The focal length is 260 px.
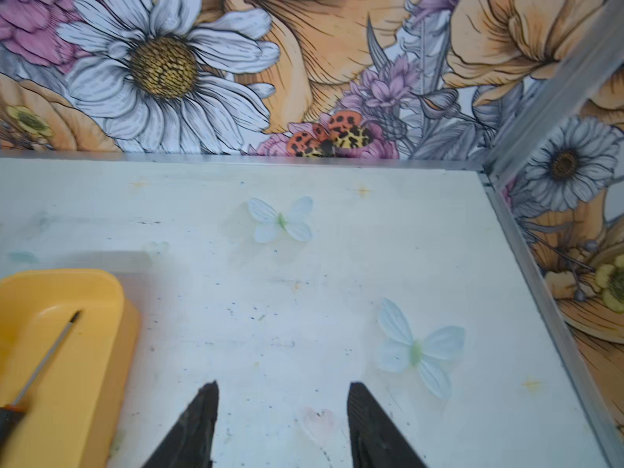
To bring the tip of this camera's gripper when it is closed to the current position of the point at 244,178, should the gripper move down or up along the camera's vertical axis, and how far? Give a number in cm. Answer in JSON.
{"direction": "up", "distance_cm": 14.3}

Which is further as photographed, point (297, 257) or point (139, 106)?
point (139, 106)

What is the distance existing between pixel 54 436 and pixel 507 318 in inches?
21.41

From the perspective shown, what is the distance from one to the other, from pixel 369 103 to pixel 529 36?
208 millimetres

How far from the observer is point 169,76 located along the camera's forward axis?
1.293 ft

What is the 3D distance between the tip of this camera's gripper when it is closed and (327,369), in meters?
0.238

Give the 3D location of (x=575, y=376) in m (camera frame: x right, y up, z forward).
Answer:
(0.305, -0.157, 0.337)

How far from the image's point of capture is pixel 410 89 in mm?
442

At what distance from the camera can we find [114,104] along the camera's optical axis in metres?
0.421

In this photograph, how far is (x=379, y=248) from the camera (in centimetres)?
40.1

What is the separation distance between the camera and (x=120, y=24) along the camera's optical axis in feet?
1.107

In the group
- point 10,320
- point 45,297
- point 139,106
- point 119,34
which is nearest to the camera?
point 10,320

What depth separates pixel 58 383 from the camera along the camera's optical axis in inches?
10.30

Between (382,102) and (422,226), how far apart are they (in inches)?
7.93

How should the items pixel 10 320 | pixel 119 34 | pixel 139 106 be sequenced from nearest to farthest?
pixel 10 320
pixel 119 34
pixel 139 106

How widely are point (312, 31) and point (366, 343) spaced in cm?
38.9

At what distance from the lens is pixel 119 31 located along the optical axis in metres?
0.343

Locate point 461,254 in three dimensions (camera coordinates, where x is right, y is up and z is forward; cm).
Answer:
(21.5, -2.9, 40.8)

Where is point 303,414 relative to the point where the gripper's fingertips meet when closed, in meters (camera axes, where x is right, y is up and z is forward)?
(0.001, -0.132, 0.190)

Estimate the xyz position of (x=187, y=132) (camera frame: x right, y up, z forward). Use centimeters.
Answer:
(-23.5, 17.7, 47.2)

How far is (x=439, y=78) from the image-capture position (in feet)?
1.416

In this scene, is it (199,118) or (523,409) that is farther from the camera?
(199,118)

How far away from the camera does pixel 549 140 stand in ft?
1.589

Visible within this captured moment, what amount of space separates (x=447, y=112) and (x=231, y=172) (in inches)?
14.99

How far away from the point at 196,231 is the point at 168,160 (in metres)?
0.164

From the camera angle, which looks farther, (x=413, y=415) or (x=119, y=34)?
(x=119, y=34)

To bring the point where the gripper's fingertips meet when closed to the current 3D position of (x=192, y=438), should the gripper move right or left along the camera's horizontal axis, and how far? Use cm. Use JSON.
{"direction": "left", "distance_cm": 1.9}
